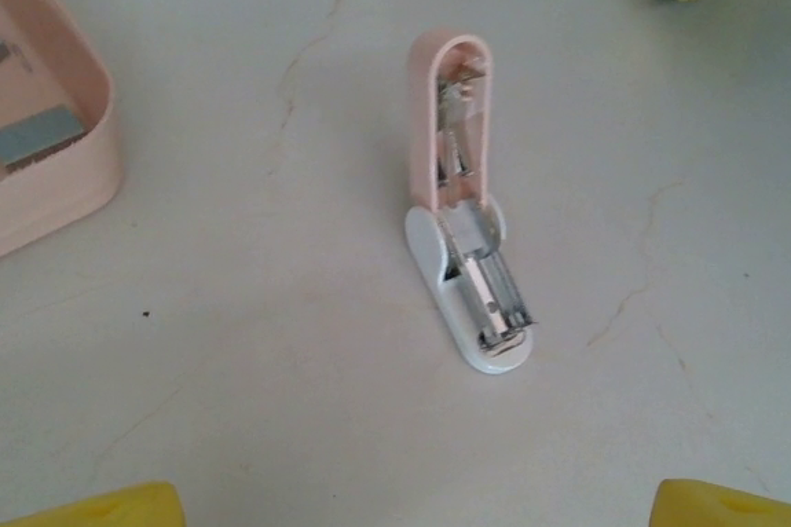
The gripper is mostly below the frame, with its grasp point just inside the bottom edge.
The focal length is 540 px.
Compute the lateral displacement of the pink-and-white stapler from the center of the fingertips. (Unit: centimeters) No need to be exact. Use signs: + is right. 2
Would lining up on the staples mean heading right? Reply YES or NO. NO
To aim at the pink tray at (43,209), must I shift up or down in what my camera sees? up
